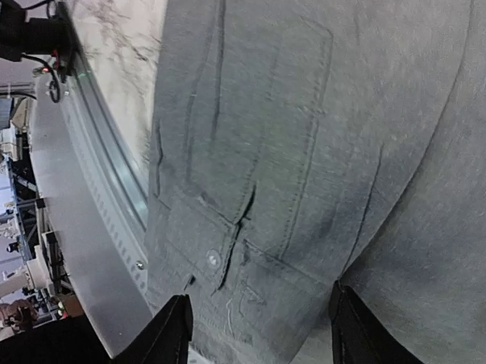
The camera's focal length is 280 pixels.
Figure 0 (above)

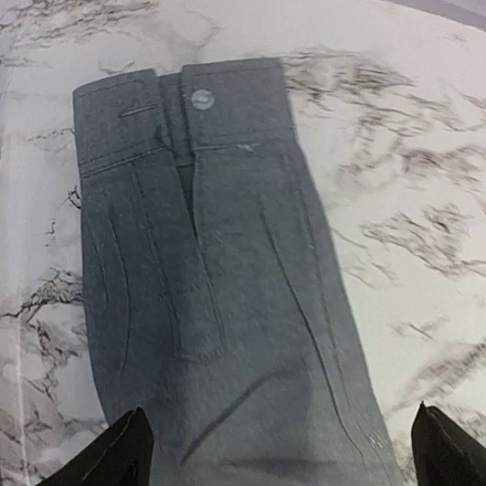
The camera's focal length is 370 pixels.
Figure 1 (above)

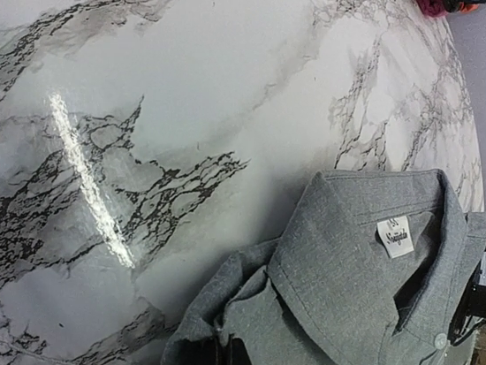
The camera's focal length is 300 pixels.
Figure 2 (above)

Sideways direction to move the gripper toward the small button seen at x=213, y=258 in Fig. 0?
left
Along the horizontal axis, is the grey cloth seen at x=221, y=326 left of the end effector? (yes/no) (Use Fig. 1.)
Yes.
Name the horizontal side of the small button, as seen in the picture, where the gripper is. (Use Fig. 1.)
right
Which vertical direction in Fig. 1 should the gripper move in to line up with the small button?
up
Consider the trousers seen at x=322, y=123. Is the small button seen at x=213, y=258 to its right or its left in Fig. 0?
left
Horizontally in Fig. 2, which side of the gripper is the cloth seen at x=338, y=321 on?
right
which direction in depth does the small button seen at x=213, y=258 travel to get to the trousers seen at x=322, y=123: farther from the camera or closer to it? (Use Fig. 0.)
closer
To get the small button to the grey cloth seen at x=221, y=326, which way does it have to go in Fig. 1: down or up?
down
